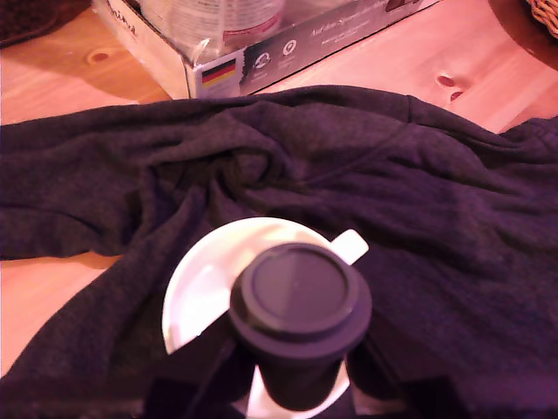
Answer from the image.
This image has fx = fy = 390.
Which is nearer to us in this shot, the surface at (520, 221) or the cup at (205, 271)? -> cup at (205, 271)
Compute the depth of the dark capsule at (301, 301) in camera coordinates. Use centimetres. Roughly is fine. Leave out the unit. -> 8
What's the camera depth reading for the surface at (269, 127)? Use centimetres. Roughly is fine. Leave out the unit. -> 25
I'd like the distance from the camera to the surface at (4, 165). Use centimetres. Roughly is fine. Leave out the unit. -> 23
